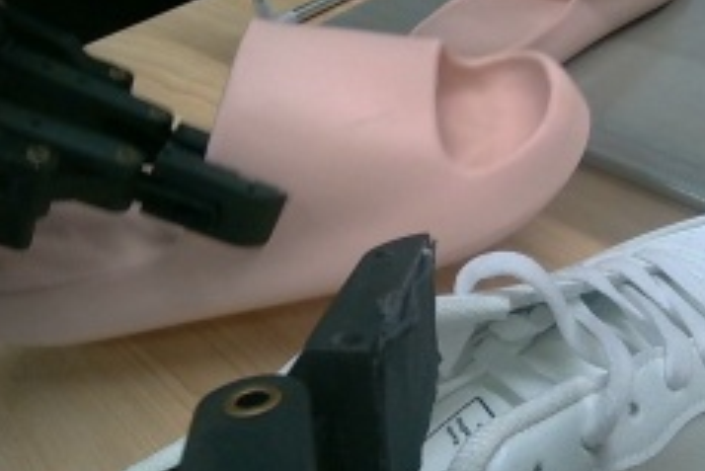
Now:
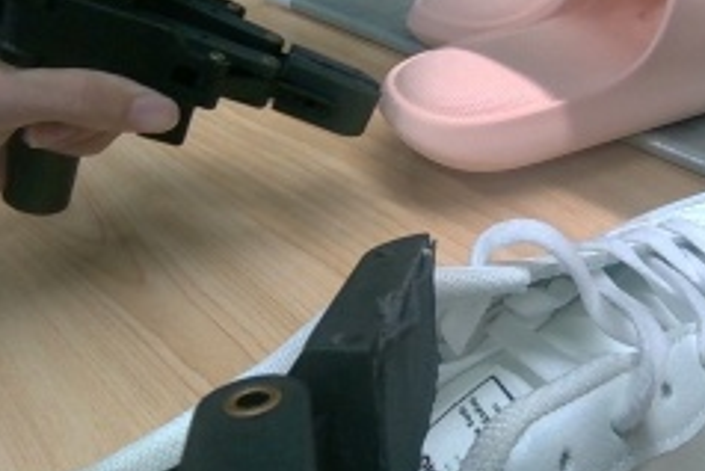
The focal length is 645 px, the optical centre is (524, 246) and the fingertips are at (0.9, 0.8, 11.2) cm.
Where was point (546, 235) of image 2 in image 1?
[525, 267]
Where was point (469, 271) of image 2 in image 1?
[454, 300]
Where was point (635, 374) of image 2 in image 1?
[603, 394]
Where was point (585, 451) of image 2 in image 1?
[556, 465]
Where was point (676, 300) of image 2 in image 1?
[646, 325]
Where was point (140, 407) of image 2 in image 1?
[142, 429]
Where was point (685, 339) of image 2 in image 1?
[652, 362]
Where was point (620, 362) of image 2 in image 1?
[592, 383]
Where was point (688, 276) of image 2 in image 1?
[658, 303]
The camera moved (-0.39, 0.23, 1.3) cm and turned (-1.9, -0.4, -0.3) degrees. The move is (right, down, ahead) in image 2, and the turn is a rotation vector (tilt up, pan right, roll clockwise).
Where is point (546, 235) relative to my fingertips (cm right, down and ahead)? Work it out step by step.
In image 1: (525, 267)
Lens distortion: small
Corrected for the turn = (525, 267) rotated by (1.9, 0.4, 0.3) degrees = (529, 246)
Parallax in x = 529 - 546 = -17 px
Pixels from centre = 529 - 524 = 5 px
Depth = (focal length * move right - pixels from centre * move ahead) / parallax = (645 * (-0.39) - 5 * 1.3) / (-17) = (-251.55 - 6.5) / (-17) = -258.05 / (-17) = 15.2 cm
Right of the camera = (x - centre x) * depth / focal length = (546 - 524) * 15.2 / 645 = 0.5 cm
Down from the camera = (y - centre y) * depth / focal length = (235 - 246) * 15.2 / 645 = -0.3 cm
From the fingertips = (right, down, depth) - fingertips = (0.5, -0.3, 15.2) - (0.9, 0.8, 11.2) = (-0.4, -1.1, 4.0) cm
Between the fingers? no
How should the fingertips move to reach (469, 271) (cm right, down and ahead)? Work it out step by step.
In image 1: (454, 300)
Lens distortion: small
Corrected for the turn = (454, 300) rotated by (1.9, 0.4, 0.3) degrees = (458, 278)
Parallax in x = 458 - 469 = -11 px
Pixels from centre = 458 - 524 = -66 px
Depth = (focal length * move right - pixels from centre * move ahead) / parallax = (645 * (-0.39) - (-66) * 1.3) / (-11) = (-251.55 - (-85.8)) / (-11) = -165.75 / (-11) = 15.1 cm
Right of the camera = (x - centre x) * depth / focal length = (469 - 524) * 15.1 / 645 = -1.3 cm
Down from the camera = (y - centre y) * depth / focal length = (271 - 246) * 15.1 / 645 = 0.6 cm
From the fingertips = (right, down, depth) - fingertips = (-1.3, 0.6, 15.1) - (0.9, 0.8, 11.2) = (-2.2, -0.2, 3.9) cm
Between the fingers? no
